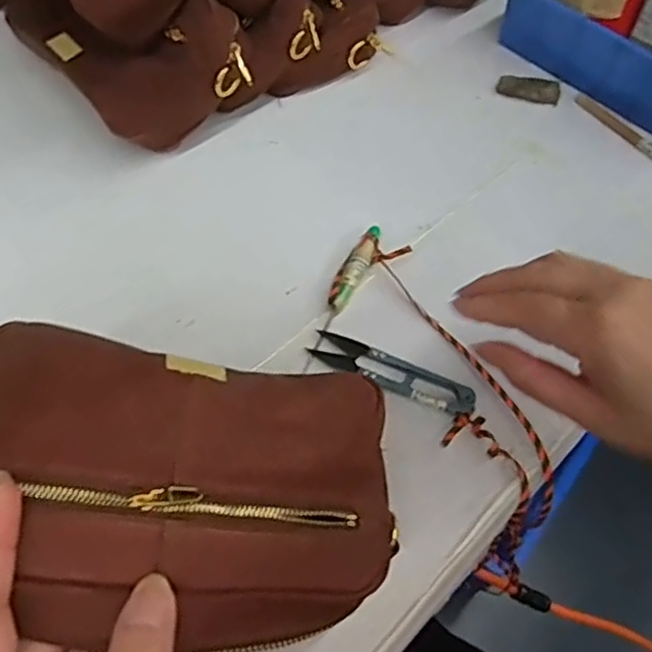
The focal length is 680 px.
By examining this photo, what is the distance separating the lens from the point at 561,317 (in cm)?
28.3

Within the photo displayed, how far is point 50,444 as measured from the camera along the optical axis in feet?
0.900

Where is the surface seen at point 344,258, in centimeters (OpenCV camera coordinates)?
(1.3, -4.5, 44.6)

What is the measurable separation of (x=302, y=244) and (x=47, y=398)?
0.222 m

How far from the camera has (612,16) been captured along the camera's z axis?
542 millimetres

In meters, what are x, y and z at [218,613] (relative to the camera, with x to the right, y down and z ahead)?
(-0.040, 0.108, 0.270)

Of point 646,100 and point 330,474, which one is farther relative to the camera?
point 646,100

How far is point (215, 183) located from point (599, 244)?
29.7 cm

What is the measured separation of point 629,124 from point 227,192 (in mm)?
334

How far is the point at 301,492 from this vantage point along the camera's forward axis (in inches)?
11.67

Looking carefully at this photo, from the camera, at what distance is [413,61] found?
568 mm

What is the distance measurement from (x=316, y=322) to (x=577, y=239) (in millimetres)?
228

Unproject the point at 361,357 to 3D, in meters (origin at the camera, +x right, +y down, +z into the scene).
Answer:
(0.022, 0.018, 0.410)

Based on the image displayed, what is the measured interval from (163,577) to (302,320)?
190 mm

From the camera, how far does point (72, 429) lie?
0.278 metres

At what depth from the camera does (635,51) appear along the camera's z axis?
1.645 feet

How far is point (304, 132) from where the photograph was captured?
531 mm

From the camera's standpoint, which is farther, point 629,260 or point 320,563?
point 629,260

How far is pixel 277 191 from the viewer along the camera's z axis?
0.500m

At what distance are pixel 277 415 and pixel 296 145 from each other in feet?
0.919

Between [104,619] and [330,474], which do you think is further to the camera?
[330,474]

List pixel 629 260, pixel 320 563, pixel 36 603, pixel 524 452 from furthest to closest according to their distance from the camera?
pixel 629 260
pixel 524 452
pixel 320 563
pixel 36 603

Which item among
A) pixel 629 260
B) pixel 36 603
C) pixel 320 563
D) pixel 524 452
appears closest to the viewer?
pixel 36 603
